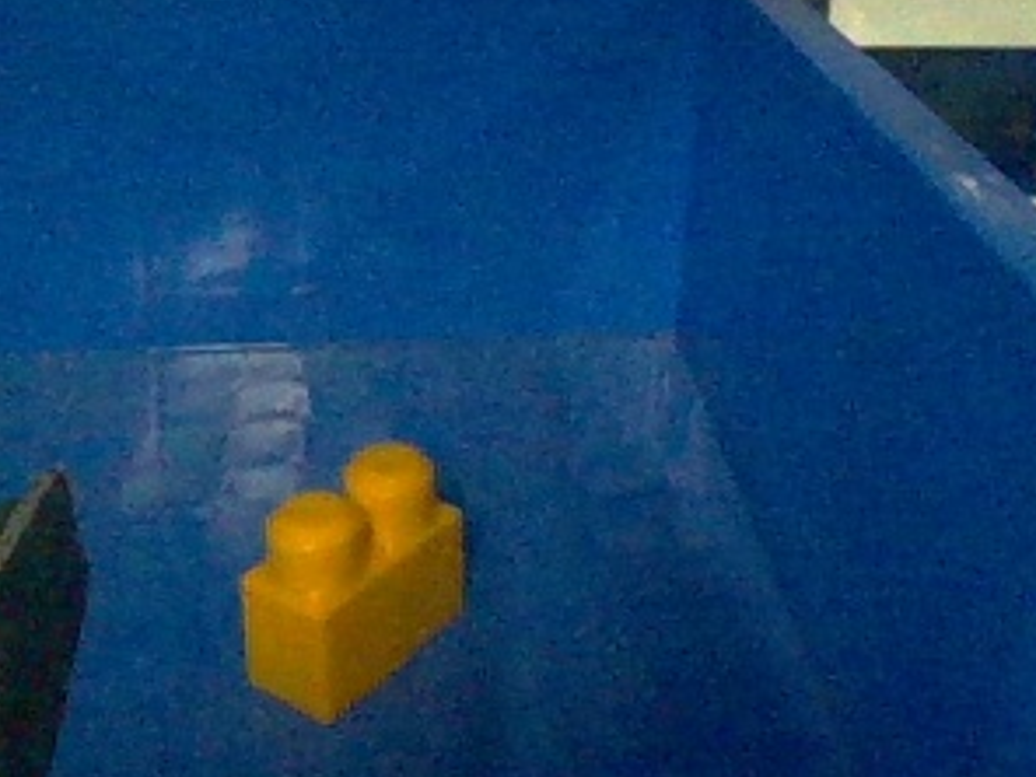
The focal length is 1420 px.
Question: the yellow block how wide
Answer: Approx. 2.9 inches.

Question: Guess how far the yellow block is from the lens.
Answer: Approx. 15.3 inches.

